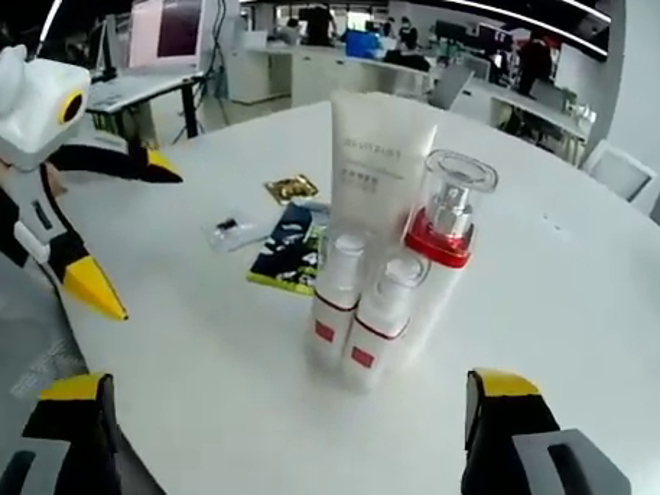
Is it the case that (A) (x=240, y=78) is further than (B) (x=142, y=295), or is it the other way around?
(A) (x=240, y=78)

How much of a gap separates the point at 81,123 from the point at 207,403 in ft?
0.800

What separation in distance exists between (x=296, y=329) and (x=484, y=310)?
0.193 meters

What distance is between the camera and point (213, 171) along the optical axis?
0.472 metres

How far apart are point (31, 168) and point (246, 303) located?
8.63 inches

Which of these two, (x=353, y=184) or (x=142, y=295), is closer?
(x=353, y=184)

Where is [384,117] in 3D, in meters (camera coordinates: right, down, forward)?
(0.030, -0.067, 0.148)

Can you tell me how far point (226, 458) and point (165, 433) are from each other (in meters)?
0.049

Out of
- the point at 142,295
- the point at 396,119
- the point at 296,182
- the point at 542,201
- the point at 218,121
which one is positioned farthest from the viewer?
the point at 218,121

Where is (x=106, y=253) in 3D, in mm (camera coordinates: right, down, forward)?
(-270, 8, 300)

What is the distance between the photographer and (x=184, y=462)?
0.154m

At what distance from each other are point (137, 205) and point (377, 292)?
388 millimetres

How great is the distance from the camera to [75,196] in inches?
15.35

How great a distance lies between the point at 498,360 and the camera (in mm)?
241

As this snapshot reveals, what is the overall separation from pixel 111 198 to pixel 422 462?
52.2cm

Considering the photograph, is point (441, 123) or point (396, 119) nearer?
point (396, 119)

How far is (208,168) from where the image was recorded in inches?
18.83

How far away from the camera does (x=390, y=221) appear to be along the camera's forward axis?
0.173 m

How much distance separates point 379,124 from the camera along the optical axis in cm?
15.1

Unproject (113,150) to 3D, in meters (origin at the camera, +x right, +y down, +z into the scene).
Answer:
(-0.185, -0.085, 0.207)

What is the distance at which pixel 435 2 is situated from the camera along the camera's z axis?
344.8 centimetres

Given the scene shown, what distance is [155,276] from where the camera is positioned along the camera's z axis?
0.933ft

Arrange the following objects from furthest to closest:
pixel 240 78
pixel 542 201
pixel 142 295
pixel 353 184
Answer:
1. pixel 240 78
2. pixel 542 201
3. pixel 142 295
4. pixel 353 184
